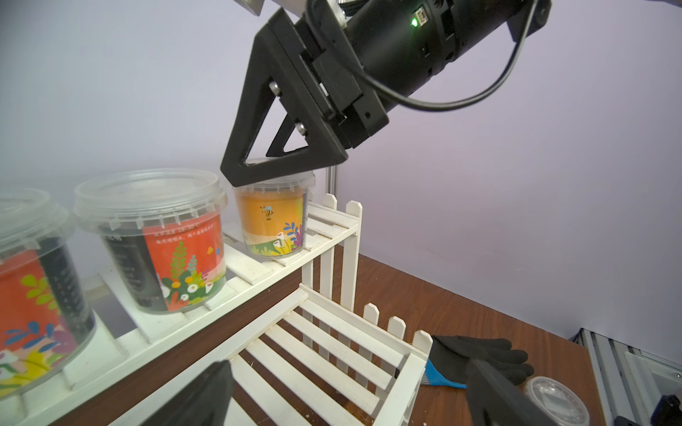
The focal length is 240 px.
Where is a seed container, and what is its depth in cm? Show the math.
Location: (272, 224)
Opposite edges: (241, 225), (305, 211)
Span in the image = √((305 − 241)² + (225 − 211)²) = 66 px
Physical span ≈ 5.1 cm
Distance = focal length × physical span / span in the image = 240 × 5.1 / 66 = 18.5 cm
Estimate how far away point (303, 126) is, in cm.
12.9
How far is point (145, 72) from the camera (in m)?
0.38
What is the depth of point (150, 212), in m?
0.12
